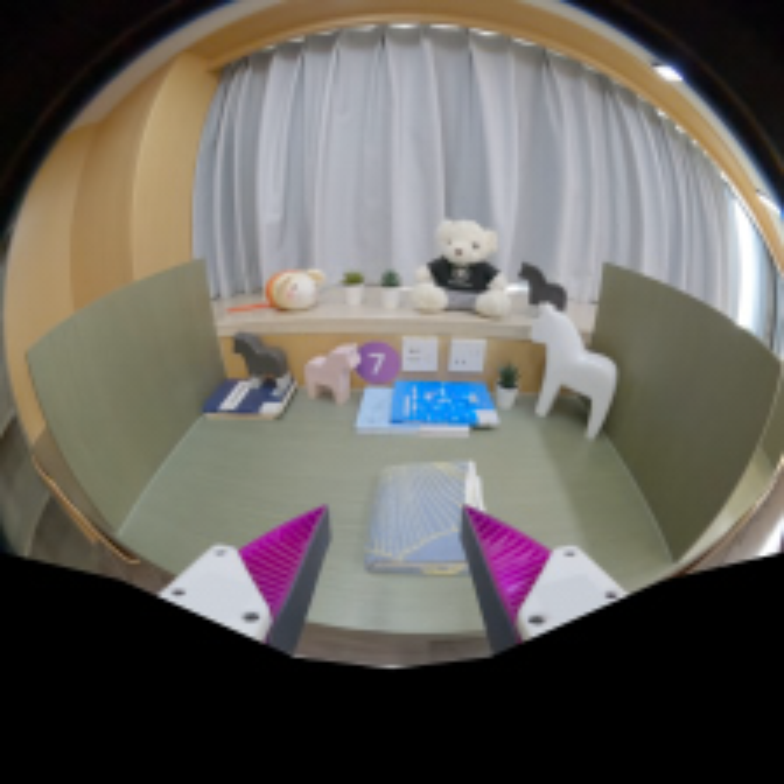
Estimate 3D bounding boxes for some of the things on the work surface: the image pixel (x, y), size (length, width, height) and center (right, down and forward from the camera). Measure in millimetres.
- blue patterned notebook: [418, 509]; [175, 172, 49]; [56, 191, 436] mm

